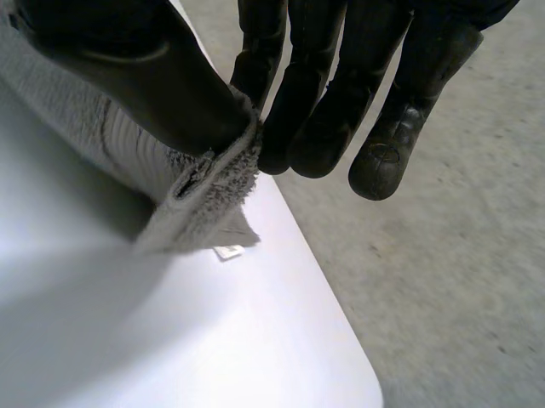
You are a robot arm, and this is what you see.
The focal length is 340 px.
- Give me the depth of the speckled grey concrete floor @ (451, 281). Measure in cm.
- ~56.1 cm
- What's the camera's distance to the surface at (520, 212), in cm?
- ~52.2 cm
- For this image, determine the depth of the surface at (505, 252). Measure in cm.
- ~53.0 cm
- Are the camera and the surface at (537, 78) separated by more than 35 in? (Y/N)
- N
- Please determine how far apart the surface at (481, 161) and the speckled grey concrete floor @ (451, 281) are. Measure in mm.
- ~205 mm
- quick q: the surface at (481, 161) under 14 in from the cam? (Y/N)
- N
